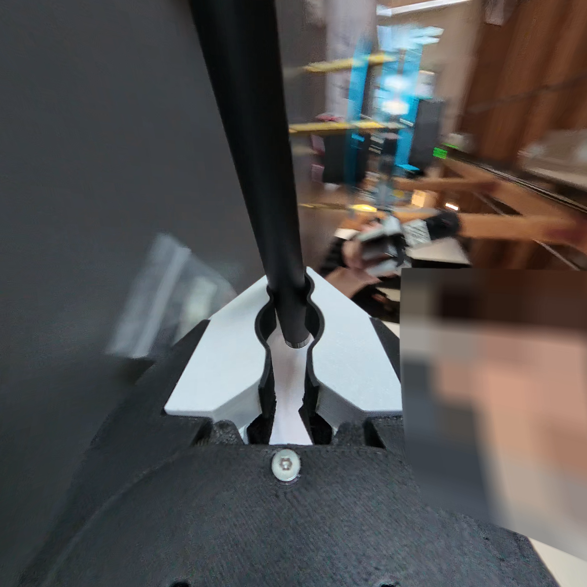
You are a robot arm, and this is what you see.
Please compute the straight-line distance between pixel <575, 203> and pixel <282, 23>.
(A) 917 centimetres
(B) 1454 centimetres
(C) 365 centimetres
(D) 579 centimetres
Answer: C
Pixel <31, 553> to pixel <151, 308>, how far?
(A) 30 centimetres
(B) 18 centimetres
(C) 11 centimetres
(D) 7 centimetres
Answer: D
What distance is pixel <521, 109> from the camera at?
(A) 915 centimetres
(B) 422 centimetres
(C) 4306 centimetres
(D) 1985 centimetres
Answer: B
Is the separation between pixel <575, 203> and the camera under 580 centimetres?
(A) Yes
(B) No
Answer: A
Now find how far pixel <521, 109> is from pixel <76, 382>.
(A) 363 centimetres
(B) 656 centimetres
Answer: B
